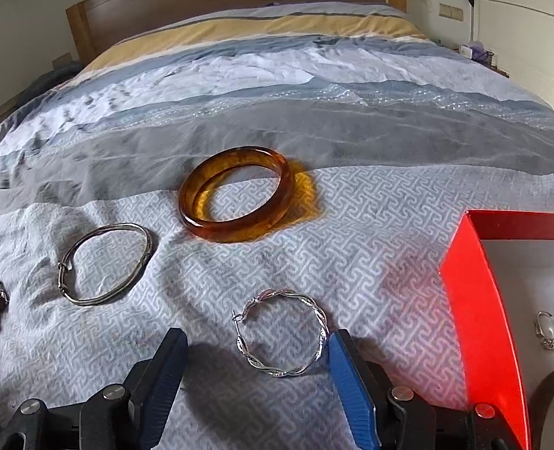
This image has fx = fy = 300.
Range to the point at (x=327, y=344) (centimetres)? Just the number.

10.6

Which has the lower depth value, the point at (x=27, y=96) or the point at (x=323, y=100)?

point at (x=323, y=100)

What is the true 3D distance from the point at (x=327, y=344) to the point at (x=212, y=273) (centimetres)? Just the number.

6.5

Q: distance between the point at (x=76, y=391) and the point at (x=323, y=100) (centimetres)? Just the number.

33.0

